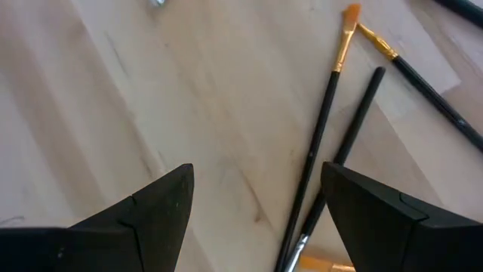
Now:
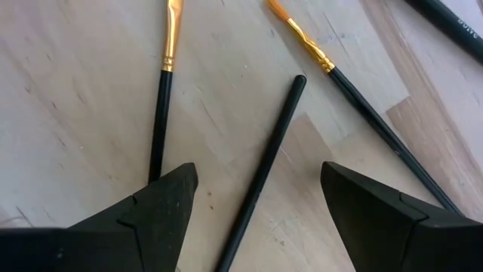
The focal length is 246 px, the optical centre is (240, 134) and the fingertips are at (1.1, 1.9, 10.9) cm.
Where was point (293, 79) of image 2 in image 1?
[374, 71]
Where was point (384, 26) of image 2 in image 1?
[433, 28]
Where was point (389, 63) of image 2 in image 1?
[441, 56]
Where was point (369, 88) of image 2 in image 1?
[425, 75]
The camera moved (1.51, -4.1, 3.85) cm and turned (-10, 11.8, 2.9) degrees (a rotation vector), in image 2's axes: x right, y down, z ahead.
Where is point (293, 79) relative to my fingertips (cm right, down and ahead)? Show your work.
Match in image 1: (374, 71)
Lens distortion: small
Without the rotation = (374, 71) rotated by (10, -11.8, -2.9) degrees = (316, 25)
Parallax in y = 25 − 79 = -54 px
Pixels from centre = 25 − 134 = -109 px
Depth = (focal length × move down − pixels from centre × move ahead) / parallax = (246 × (-4.1) − (-109) × 3.85) / (-54) = (-1008.6 − (-419.65)) / (-54) = -588.95 / (-54) = 10.9 cm
Right of the camera = (x − centre x) × depth / focal length = (293 − 240) × 10.9 / 246 = 2.3 cm
Down from the camera = (y − centre y) × depth / focal length = (79 − 134) × 10.9 / 246 = -2.4 cm
From the fingertips = (right, down, depth) − fingertips = (2.3, -2.4, 10.9) − (1.1, 1.9, 10.9) = (1.2, -4.3, 0.0) cm
Between the fingers? no
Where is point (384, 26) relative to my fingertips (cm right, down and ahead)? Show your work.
Match in image 1: (433, 28)
Lens distortion: small
Without the rotation = (433, 28) rotated by (10, -11.8, -2.9) degrees = (369, -18)
Parallax in y = -18 − 26 = -44 px
Pixels from centre = -18 − 134 = -152 px
Depth = (focal length × move down − pixels from centre × move ahead) / parallax = (246 × (-4.1) − (-152) × 3.85) / (-44) = (-1008.6 − (-585.2)) / (-44) = -423.4 / (-44) = 9.6 cm
Right of the camera = (x − centre x) × depth / focal length = (384 − 240) × 9.6 / 246 = 5.6 cm
Down from the camera = (y − centre y) × depth / focal length = (26 − 134) × 9.6 / 246 = -4.2 cm
From the fingertips = (right, down, depth) − fingertips = (5.6, -4.2, 9.6) − (1.1, 1.9, 10.9) = (4.5, -6.1, -1.3) cm
Between the fingers? no
